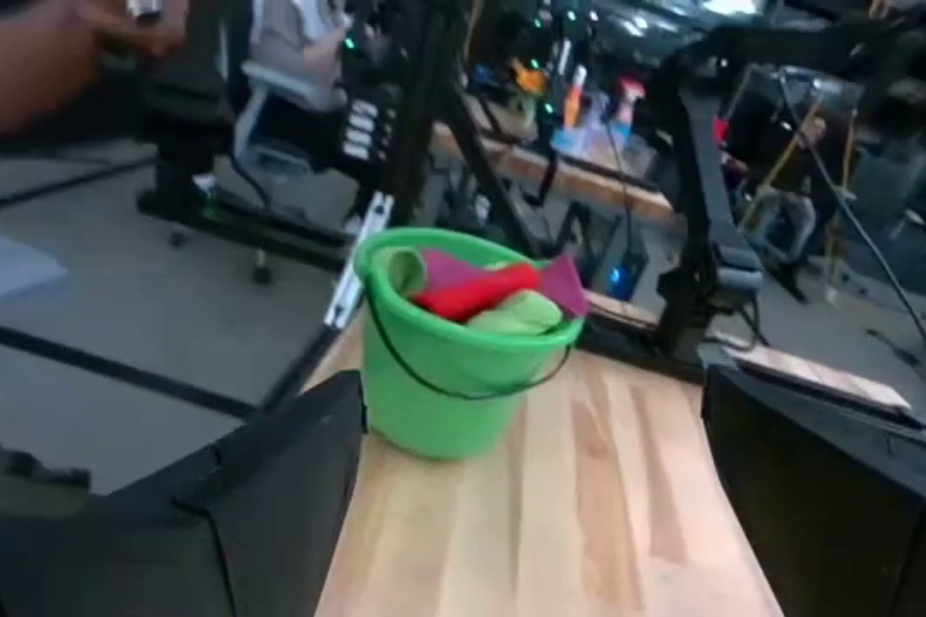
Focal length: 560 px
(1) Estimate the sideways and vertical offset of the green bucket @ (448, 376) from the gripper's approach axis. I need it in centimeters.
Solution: 4.0cm to the left / 11.0cm down
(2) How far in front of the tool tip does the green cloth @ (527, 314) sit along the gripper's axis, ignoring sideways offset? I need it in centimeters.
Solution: 23.3cm
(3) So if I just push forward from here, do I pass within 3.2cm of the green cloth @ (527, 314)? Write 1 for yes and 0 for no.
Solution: 0
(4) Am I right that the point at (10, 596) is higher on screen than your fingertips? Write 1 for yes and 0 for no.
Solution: 0
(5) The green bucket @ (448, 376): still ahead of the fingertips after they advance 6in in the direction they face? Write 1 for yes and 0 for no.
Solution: 1
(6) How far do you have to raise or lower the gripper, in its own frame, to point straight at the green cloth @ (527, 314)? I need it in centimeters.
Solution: 7.4cm down
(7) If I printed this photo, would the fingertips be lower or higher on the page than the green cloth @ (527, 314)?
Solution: lower
